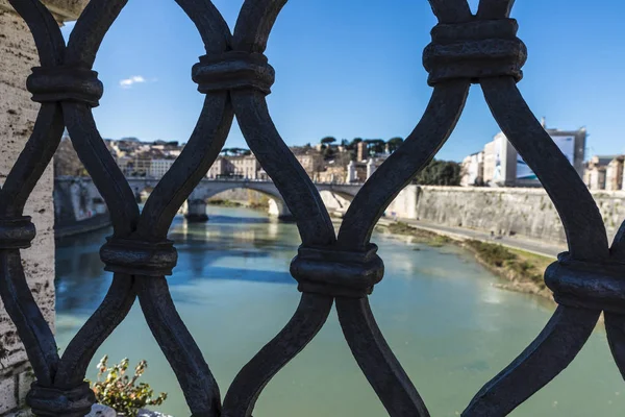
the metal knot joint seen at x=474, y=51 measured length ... 4 in
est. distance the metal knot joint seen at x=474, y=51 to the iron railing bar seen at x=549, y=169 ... 5 in
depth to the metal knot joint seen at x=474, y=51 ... 26 in
